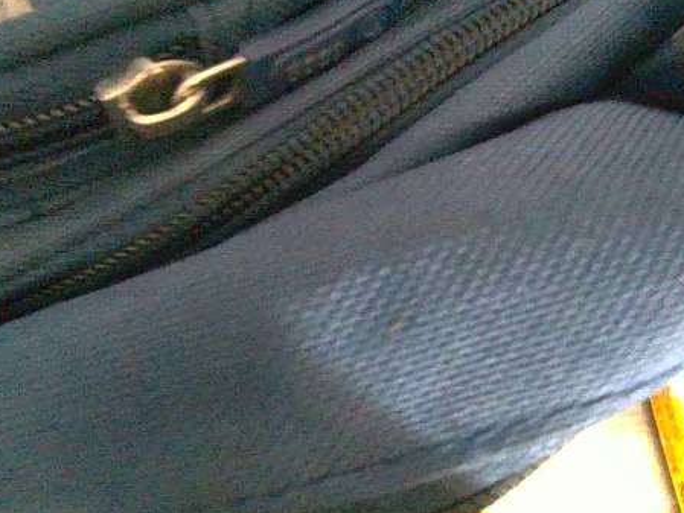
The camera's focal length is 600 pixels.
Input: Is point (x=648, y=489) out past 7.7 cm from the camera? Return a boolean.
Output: true
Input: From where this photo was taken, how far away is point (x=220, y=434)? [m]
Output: 0.060 m
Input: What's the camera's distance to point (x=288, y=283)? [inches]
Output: 2.4 in
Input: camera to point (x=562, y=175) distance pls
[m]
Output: 0.061 m
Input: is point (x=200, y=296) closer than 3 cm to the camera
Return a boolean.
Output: false
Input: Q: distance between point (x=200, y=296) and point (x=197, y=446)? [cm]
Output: 1.6 cm
